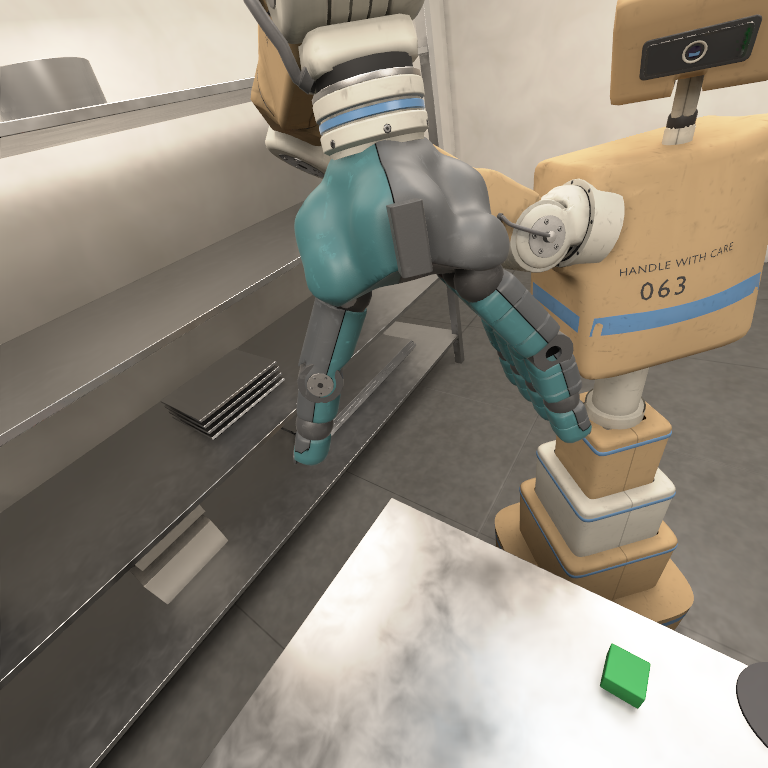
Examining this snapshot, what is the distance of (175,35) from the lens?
1631 millimetres

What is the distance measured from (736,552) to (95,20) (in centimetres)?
312.6

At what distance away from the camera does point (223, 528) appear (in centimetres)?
170.7

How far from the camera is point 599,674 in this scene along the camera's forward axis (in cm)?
58.1

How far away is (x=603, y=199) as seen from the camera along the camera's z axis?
0.550m

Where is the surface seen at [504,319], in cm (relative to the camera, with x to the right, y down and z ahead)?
(6.6, -3.6, 20.9)

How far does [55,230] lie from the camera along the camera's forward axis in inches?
57.37

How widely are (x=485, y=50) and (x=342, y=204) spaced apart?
12.899 feet

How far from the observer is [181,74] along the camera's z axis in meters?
1.680

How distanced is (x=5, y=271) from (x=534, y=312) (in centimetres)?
189.9

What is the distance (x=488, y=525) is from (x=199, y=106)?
1.948 m

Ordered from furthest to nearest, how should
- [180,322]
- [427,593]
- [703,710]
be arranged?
[180,322] > [427,593] > [703,710]

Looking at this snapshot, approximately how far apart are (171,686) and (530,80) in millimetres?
4370

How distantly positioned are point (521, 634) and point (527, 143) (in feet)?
12.343

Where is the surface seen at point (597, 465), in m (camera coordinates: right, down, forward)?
(0.509, 0.194, 0.904)

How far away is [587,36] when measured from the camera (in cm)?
267.6

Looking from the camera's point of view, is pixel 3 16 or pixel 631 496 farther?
pixel 3 16

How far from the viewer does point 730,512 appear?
5.048 feet

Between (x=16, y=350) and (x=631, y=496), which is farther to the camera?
(x=16, y=350)

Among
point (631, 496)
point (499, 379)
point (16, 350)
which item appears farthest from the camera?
point (499, 379)

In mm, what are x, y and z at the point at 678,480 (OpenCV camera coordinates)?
(1313, 430, 1688)

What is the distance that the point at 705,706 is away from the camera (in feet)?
1.744

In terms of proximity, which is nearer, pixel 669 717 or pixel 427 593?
pixel 669 717
